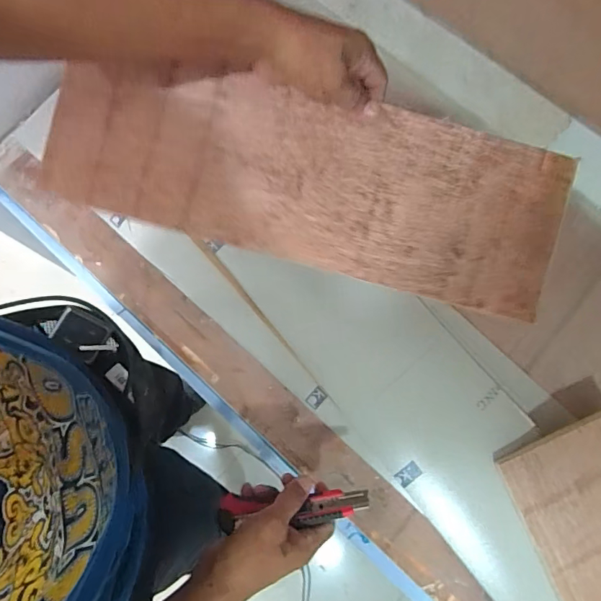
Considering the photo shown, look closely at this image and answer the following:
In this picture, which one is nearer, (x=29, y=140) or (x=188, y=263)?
(x=188, y=263)

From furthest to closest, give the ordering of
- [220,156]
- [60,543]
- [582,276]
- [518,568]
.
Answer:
[582,276] → [518,568] → [220,156] → [60,543]

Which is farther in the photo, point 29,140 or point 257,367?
point 29,140

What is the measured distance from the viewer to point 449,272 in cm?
43.2

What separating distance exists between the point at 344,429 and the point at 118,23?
0.486 m

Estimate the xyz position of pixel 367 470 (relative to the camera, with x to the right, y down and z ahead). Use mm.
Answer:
(85, 217, 564)

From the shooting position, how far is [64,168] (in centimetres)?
41.8

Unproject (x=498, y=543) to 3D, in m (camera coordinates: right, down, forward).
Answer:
(0.231, 0.284, 0.515)

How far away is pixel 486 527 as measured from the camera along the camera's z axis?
20.45 inches

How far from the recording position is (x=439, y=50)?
2.144 feet

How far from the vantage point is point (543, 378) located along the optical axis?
1.949 ft

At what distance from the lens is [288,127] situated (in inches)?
16.69

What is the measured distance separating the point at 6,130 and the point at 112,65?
391 millimetres

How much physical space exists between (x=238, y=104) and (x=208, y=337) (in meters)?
0.313

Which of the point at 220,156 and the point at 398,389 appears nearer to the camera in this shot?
the point at 220,156

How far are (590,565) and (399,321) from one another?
13.38 inches

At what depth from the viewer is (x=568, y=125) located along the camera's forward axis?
1.934ft

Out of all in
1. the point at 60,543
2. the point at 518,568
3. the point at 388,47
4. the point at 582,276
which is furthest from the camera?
the point at 388,47

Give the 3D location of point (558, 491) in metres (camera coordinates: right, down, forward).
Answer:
(0.297, 0.220, 0.508)

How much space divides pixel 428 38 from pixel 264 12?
410 mm

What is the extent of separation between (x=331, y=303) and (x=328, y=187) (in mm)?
196

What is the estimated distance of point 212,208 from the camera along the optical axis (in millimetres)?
419

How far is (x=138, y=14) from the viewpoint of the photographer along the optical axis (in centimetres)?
32.8
